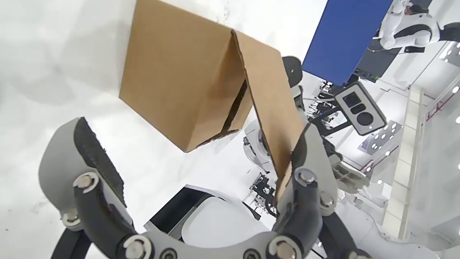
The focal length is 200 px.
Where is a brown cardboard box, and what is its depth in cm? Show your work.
Pixel: (194, 75)
Edge pixels: (186, 151), (232, 30)
Size in pixels = sqrt((232 - 186)^2 + (151 - 30)^2) = 129 px
Actual size ≈ 7.9 cm
Distance from the camera = focal length * actual size / size in pixels = 200 * 7.9 / 129 = 12.2 cm
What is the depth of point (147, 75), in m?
0.14
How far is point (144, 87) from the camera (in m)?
0.14
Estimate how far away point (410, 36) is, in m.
1.64
